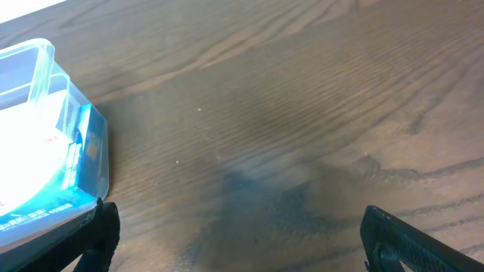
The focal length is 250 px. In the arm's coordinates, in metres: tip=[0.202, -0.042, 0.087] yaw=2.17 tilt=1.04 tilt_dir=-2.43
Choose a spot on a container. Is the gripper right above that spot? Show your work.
Container: pixel (54, 172)
Going straight down, the gripper lands at: (266, 260)
Gap right in the image ≈ -0.176 m
Gap up in the image ≈ 0.067 m
Image right, in the arm's axes = (cos(yaw), sin(yaw)) = (cos(2.17), sin(2.17)) = (-0.564, 0.826)
Image up, in the arm's axes = (-sin(yaw), cos(yaw)) = (-0.826, -0.564)
Move = gap right · image right + gap up · image up = -0.176 · (-0.564, 0.826) + 0.067 · (-0.826, -0.564) = (0.044, -0.183) m
Target = tip + move = (0.202, -0.042) + (0.044, -0.183) = (0.246, -0.225) m
Length of the move = √(0.044² + (-0.183)²) = 0.188 m
Lined up (within 0.02 m)? 0.188 ≥ 0.02, so no
